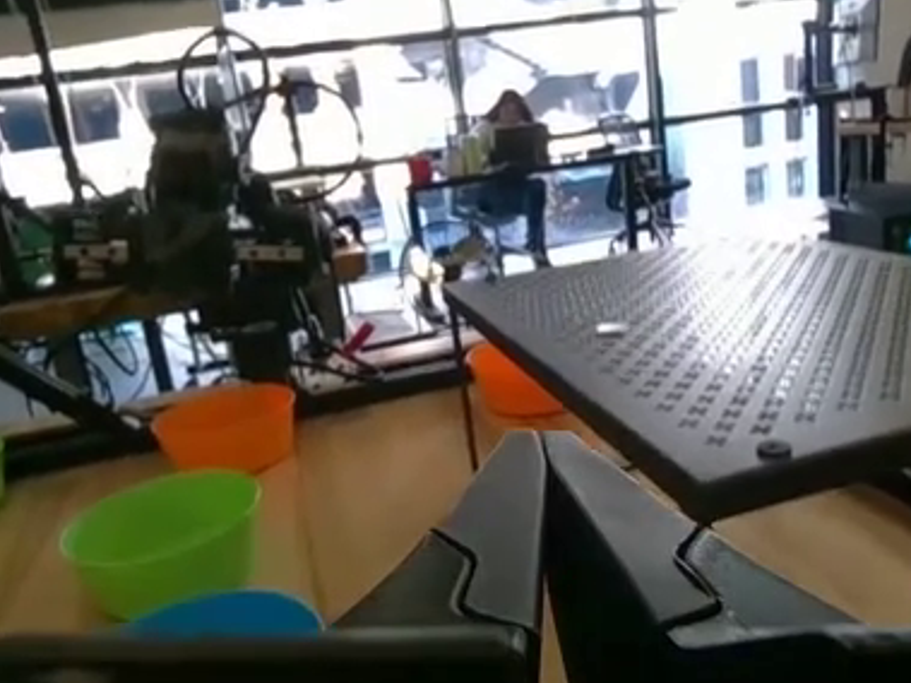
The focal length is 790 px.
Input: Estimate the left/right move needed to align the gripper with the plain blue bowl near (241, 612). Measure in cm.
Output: Left by 12.8 centimeters
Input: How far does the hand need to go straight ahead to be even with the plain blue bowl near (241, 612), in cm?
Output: 21.8 centimeters
